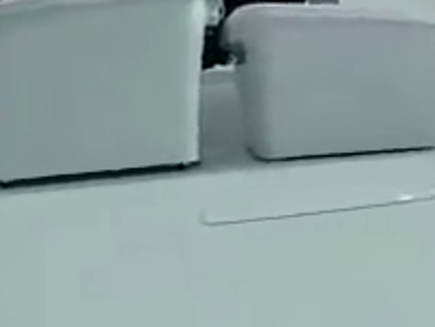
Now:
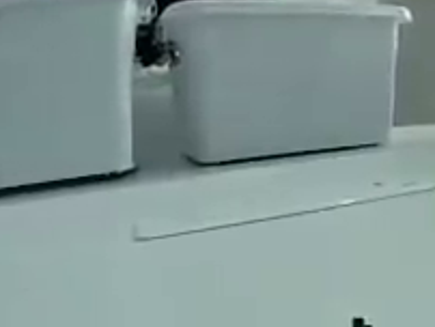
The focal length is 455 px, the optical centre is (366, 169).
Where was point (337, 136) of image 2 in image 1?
[396, 138]
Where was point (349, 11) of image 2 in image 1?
[410, 18]
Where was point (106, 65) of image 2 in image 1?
[174, 64]
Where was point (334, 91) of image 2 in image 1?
[395, 94]
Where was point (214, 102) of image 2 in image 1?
[279, 101]
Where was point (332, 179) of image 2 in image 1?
[391, 178]
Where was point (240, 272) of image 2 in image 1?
[304, 255]
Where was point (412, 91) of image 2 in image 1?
out of view
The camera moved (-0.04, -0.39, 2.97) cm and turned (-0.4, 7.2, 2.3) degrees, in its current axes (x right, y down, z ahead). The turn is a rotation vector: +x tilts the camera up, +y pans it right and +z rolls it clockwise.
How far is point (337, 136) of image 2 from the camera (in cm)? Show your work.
Match in image 1: (396, 138)
Lens distortion: small
Without the rotation = (396, 138) rotated by (0.4, -7.2, -2.3) degrees = (337, 135)
Shift in y = 135 - 136 = -1 px, too small to triangulate
Estimated depth ≈ 75.4 cm
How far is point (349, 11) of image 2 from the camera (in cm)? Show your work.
Match in image 1: (410, 18)
Lens distortion: too large to triangulate
Estimated depth ≈ 69.3 cm
